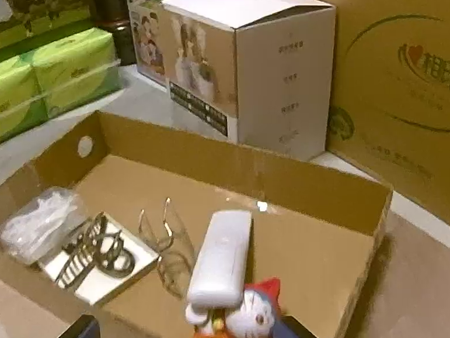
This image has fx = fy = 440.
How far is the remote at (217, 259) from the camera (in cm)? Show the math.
Real size ≈ 3.7 cm
Opposite edges: (198, 257), (246, 263)
Apparent size = √((246 − 198)² + (263 − 257)²) = 48 px
Depth = focal length × real size / apparent size = 440 × 3.7 / 48 = 33.9 cm
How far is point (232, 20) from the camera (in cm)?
35.2
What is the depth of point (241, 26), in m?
0.34
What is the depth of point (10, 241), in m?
0.40
